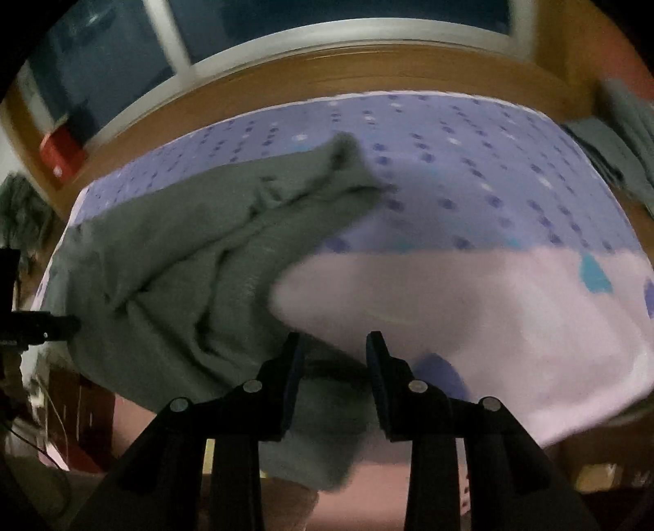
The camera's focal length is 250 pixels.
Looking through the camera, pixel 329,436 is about 101 mm away.
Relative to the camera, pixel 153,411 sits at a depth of 116 mm.
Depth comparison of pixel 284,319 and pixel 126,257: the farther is pixel 126,257.
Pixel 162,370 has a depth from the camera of 127 mm.
